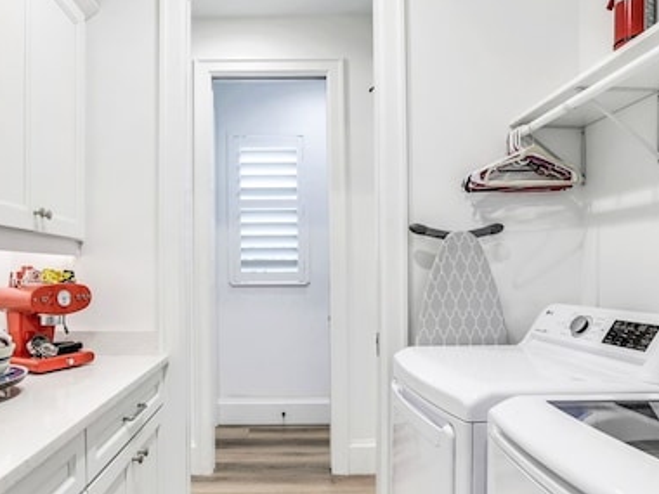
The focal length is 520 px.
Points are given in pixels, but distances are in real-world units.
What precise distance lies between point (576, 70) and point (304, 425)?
281cm

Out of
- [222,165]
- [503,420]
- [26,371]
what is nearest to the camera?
[503,420]

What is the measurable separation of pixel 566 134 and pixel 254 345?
2.48 m

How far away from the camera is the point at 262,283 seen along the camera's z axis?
12.4 ft

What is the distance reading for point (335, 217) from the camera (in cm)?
302

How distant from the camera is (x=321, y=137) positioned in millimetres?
3903

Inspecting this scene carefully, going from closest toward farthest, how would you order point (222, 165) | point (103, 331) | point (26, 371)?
point (26, 371), point (103, 331), point (222, 165)

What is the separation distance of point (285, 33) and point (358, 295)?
1.61 meters

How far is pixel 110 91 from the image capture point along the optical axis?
2.01 meters

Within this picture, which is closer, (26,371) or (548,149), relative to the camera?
(26,371)

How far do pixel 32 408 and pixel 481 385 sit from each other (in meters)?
1.08

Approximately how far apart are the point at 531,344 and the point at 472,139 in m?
0.81

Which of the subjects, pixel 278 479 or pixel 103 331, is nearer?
pixel 103 331

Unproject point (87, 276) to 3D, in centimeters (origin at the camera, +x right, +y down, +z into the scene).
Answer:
(-95, 12, 197)

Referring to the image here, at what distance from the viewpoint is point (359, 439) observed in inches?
116

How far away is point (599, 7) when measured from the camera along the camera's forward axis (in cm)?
209

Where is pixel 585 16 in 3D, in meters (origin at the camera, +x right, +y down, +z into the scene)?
(0.96, -0.87, 2.16)

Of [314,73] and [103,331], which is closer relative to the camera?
[103,331]

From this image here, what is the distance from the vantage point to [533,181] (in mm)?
2015

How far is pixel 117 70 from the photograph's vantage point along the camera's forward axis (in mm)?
2013

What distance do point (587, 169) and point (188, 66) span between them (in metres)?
1.60

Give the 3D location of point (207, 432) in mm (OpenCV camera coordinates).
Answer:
(-712, 1075, 2892)

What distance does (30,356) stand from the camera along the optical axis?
1557mm
